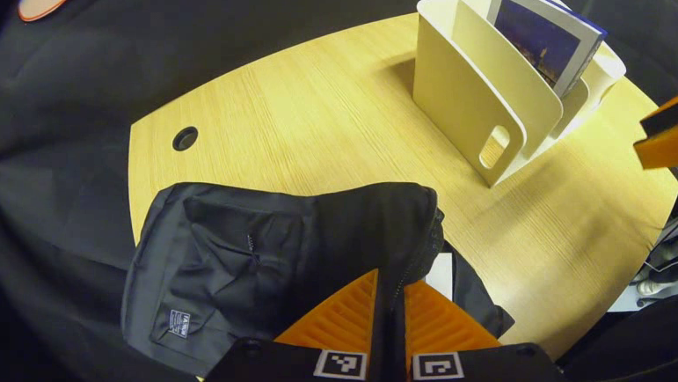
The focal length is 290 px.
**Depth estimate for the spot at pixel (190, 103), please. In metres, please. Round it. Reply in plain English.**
0.52 m, roughly.

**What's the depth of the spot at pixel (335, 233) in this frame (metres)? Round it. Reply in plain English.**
About 0.33 m.

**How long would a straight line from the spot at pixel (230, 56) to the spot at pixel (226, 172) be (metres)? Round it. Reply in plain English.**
0.29 m or so.

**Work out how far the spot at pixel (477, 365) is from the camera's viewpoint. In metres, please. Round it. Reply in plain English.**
Roughly 0.06 m from the viewpoint.

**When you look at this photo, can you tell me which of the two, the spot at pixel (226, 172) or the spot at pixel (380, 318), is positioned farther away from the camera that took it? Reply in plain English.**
Farther: the spot at pixel (226, 172)

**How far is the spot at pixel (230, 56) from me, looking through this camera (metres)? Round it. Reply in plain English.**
Roughly 0.50 m.

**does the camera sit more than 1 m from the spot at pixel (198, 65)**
No

